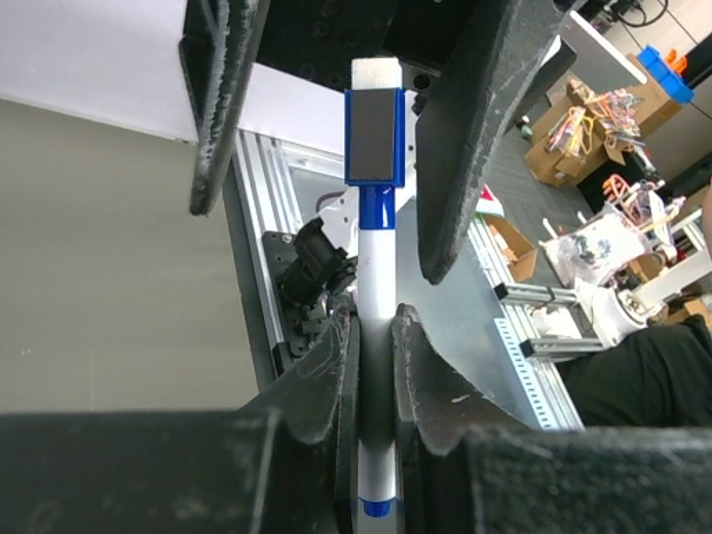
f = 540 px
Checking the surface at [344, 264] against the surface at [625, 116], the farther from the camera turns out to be the surface at [625, 116].
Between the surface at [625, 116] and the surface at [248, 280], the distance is 3.824 meters.
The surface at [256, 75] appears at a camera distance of 0.818 meters.
